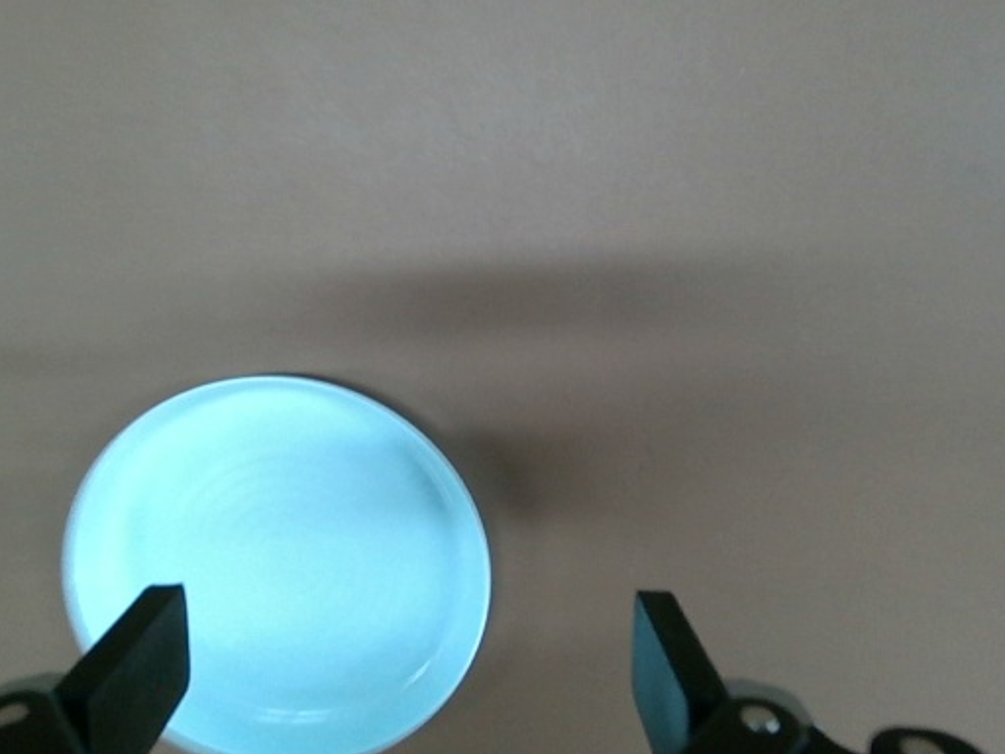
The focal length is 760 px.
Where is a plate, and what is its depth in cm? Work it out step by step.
Pixel: (320, 535)
Endpoints: (139, 418), (423, 722)
Span in the image = √((423 − 139)² + (722 − 418)²) = 416 px
True span ≈ 18.6 cm
Depth = focal length × true span ÷ span in the image = 760 × 18.6 ÷ 416 = 34.0 cm
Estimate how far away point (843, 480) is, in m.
0.33
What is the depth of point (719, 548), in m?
0.34
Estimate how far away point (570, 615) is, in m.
0.35
